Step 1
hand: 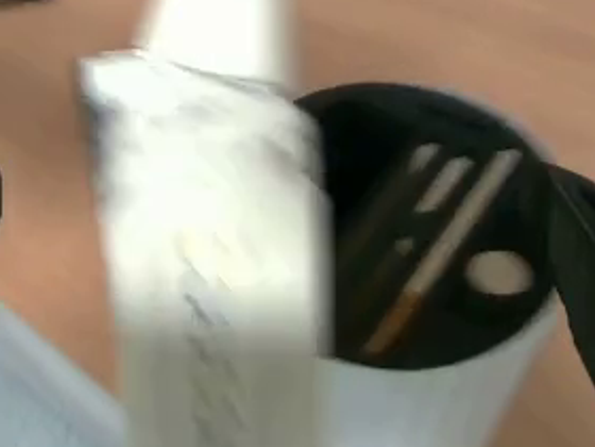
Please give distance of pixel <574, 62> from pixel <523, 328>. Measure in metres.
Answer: 0.435 metres
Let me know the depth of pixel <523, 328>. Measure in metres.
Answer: 0.265 metres
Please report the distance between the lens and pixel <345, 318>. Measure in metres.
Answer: 0.272 metres
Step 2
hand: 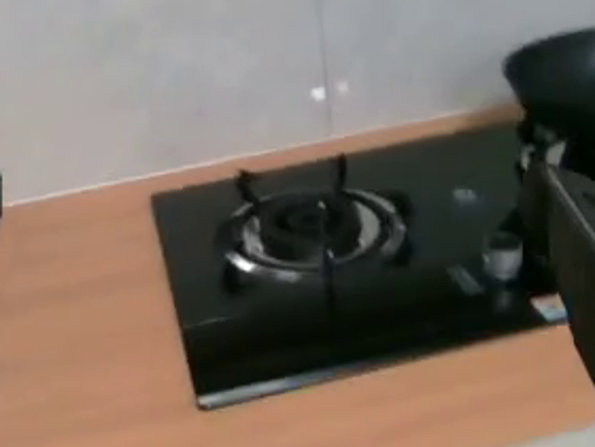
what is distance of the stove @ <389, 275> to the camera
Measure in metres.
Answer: 0.730 metres
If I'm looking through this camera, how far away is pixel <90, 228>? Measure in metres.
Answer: 0.844 metres
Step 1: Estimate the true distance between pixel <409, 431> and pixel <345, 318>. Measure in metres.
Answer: 0.057 metres
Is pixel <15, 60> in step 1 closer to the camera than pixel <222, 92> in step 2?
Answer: Yes
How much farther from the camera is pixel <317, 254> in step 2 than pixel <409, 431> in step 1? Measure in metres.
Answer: 0.464 metres
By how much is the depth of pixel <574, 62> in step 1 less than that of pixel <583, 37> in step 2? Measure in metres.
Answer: 0.322 metres
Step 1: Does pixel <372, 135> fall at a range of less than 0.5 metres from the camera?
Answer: Yes
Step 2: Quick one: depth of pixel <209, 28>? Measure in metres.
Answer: 0.901 metres
